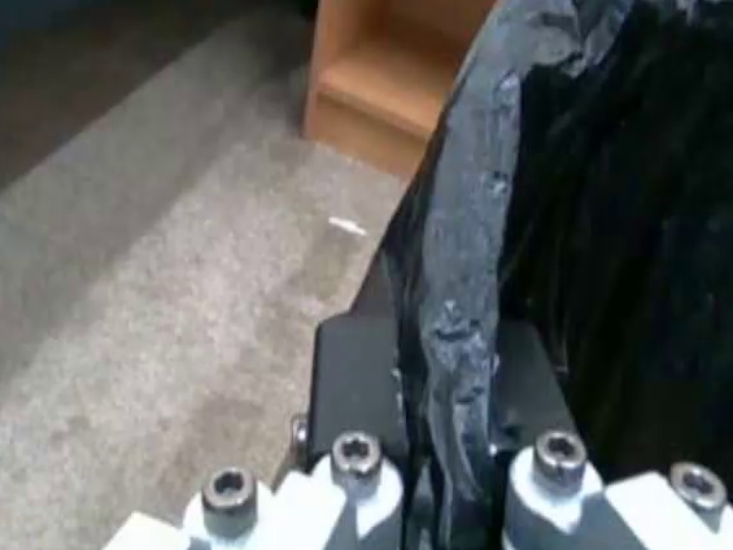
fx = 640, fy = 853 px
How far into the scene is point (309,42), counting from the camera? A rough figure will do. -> Point (309,42) appears at a camera distance of 1.06 metres.
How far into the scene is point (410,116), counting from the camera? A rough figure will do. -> Point (410,116) appears at a camera distance of 0.81 metres.
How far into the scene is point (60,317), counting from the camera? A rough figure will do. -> Point (60,317) appears at a camera distance of 0.56 metres.
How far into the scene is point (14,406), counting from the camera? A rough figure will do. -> Point (14,406) appears at a camera distance of 0.49 metres.
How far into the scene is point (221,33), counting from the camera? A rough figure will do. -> Point (221,33) appears at a camera distance of 1.01 metres.
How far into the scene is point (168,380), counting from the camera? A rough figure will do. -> Point (168,380) appears at a camera distance of 0.54 metres.
